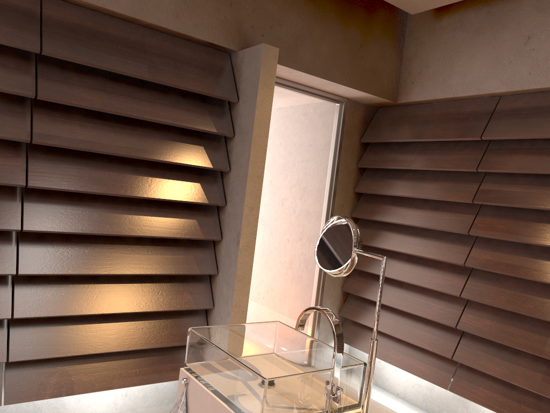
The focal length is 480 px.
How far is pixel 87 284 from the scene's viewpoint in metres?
2.27

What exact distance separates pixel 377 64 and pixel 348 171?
79cm

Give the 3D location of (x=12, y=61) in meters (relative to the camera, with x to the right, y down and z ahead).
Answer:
(-1.11, -0.61, 2.01)

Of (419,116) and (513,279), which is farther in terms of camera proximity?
(419,116)

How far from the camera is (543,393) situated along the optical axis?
2.42 m

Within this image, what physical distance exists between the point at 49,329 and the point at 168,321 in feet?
1.93

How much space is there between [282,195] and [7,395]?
6.32 ft

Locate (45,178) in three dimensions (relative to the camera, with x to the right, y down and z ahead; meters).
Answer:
(-1.00, -0.12, 2.08)

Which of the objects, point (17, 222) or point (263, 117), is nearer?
point (17, 222)

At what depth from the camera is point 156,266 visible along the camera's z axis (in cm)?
241

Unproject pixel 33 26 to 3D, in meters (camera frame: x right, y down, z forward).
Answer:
(-1.03, -0.77, 2.03)

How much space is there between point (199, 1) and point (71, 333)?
5.81ft

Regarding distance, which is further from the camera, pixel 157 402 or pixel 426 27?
pixel 426 27

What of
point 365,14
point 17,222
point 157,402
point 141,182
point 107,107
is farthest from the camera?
point 365,14

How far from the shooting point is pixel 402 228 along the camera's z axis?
3.33 metres

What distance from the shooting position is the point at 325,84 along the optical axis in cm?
316

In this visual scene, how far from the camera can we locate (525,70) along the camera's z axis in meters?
2.72

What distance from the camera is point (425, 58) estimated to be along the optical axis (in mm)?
3280

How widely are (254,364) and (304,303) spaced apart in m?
2.01

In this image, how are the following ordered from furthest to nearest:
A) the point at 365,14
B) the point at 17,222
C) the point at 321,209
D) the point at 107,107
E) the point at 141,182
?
the point at 321,209, the point at 365,14, the point at 141,182, the point at 107,107, the point at 17,222

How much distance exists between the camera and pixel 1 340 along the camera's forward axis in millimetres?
2056

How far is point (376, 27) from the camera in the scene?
10.7ft

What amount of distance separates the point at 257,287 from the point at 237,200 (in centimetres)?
91
